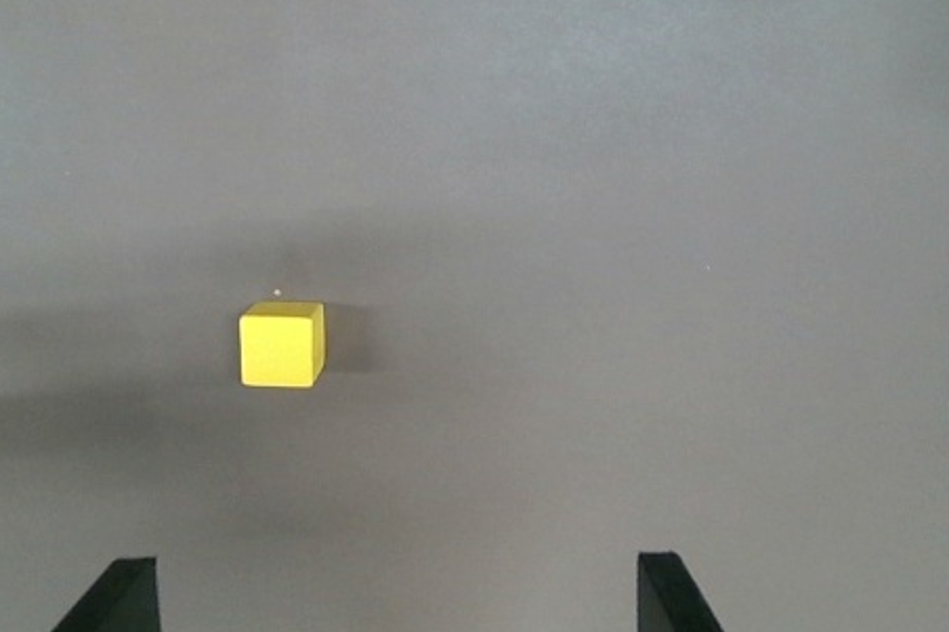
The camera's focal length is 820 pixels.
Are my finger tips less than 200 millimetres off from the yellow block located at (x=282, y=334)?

no

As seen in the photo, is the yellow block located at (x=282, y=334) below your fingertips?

no

